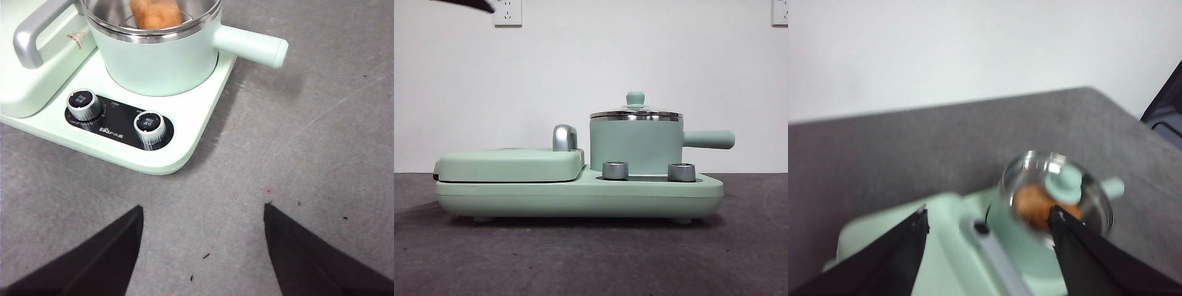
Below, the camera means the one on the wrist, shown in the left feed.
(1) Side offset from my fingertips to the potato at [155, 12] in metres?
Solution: The off-center distance of the potato at [155, 12] from the gripper centerline is 0.051 meters left.
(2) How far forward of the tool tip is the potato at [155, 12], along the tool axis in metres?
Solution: Depth-wise, along the approach, the potato at [155, 12] lies in front of the fingers by 0.235 meters.
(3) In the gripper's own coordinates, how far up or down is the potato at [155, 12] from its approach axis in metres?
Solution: The gripper's vertical error to the potato at [155, 12], expressed in its own frame, is 0.099 meters up.
